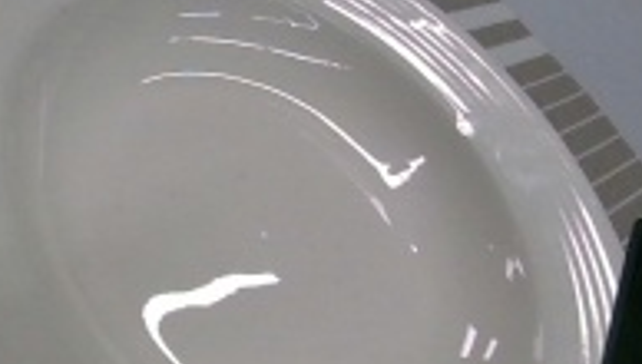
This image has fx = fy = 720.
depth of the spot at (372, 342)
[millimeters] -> 200mm.
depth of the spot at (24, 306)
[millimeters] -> 128mm.
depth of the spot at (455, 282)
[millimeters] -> 225mm.
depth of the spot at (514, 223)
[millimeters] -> 232mm.
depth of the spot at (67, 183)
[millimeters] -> 168mm.
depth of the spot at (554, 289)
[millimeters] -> 221mm.
